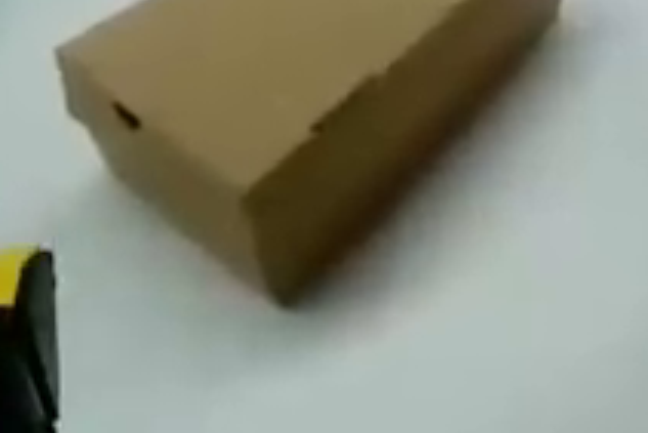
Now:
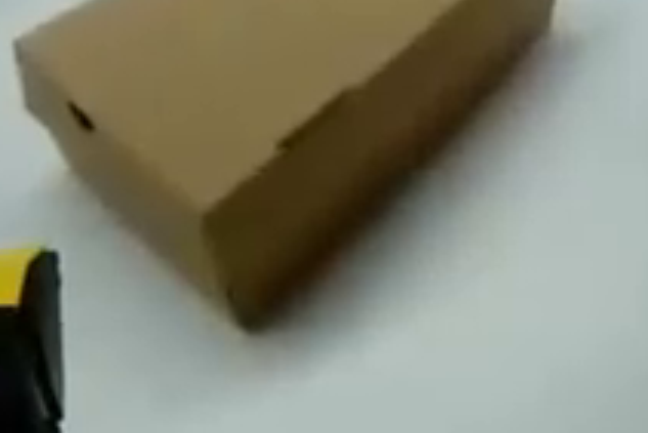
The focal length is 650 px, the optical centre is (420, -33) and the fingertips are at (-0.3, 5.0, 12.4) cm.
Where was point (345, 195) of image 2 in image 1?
[372, 177]
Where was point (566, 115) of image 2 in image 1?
[576, 101]
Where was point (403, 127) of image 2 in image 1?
[424, 113]
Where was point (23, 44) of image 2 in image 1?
[64, 52]
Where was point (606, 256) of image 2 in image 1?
[616, 233]
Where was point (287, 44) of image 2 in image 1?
[313, 40]
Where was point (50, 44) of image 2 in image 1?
[91, 51]
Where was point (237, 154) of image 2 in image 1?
[274, 138]
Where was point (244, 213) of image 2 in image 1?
[280, 193]
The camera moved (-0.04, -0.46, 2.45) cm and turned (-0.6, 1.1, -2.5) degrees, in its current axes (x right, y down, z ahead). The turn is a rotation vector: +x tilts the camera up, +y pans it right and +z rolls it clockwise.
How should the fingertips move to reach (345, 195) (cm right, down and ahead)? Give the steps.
Match in image 1: (372, 177)
Lens distortion: small
Corrected for the turn = (372, 177) rotated by (0.6, -1.1, 2.5) degrees = (351, 167)
Parallax in y = 167 - 195 = -28 px
Pixels from centre = 167 - (-33) = 200 px
Depth = (focal length * move down - pixels from centre * move ahead) / parallax = (650 * (-0.46) - 200 * 2.45) / (-28) = (-299 - 490) / (-28) = -789 / (-28) = 28.2 cm
Right of the camera ≈ -3.4 cm
Down from the camera ≈ 10.4 cm
Offset = (right, down, depth) - fingertips = (-3.4, 10.4, 28.2) - (-0.3, 5.0, 12.4) = (-3.1, 5.4, 15.8) cm
Between the fingers? no
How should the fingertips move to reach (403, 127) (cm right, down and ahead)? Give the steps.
Match in image 1: (424, 113)
Lens distortion: small
Corrected for the turn = (424, 113) rotated by (0.6, -1.1, 2.5) degrees = (405, 106)
Parallax in y = 106 - 127 = -21 px
Pixels from centre = 106 - (-33) = 139 px
Depth = (focal length * move down - pixels from centre * move ahead) / parallax = (650 * (-0.46) - 139 * 2.45) / (-21) = (-299 - 340.55) / (-21) = -639.55 / (-21) = 30.5 cm
Right of the camera ≈ -0.8 cm
Down from the camera ≈ 7.7 cm
Offset = (right, down, depth) - fingertips = (-0.8, 7.7, 30.5) - (-0.3, 5.0, 12.4) = (-0.5, 2.7, 18.1) cm
Between the fingers? no
